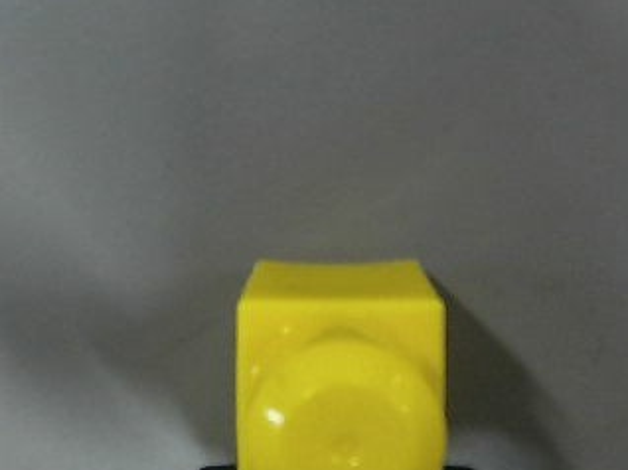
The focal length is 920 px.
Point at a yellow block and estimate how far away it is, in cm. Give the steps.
Pixel: (340, 342)
Opposite edges: (239, 460), (443, 460)
Span in pixels = 443 - 239 = 204 px
True span ~ 3.0 cm
Depth = focal length * true span / span in pixels = 920 * 3.0 / 204 = 13.5 cm
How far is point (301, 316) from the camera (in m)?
0.142
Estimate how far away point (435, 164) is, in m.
0.173
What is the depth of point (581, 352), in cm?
17.4
